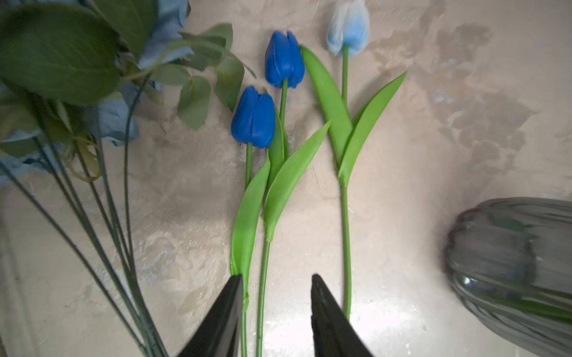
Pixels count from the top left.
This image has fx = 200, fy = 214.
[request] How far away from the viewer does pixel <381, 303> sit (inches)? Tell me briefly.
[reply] Roughly 6.9 in.
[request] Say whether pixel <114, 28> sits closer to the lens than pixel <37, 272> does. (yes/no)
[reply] Yes.
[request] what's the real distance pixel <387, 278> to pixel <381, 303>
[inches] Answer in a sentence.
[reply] My estimate is 0.8 in.
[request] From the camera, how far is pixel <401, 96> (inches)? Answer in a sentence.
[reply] Pixel <401, 96> sits about 7.7 in away.
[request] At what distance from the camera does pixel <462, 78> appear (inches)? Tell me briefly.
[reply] About 7.9 in.
